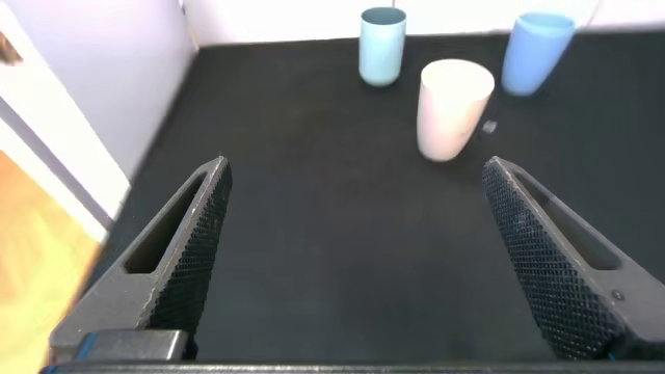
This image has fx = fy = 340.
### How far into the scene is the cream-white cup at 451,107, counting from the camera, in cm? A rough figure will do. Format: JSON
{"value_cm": 36}

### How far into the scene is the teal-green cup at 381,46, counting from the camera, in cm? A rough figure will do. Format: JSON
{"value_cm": 49}

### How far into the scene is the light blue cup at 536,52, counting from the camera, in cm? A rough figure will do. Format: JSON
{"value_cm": 45}

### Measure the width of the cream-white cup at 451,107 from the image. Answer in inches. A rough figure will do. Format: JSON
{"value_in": 3}

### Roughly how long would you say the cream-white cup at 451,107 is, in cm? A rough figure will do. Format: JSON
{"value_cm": 12}

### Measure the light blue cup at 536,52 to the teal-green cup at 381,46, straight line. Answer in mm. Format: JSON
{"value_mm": 210}

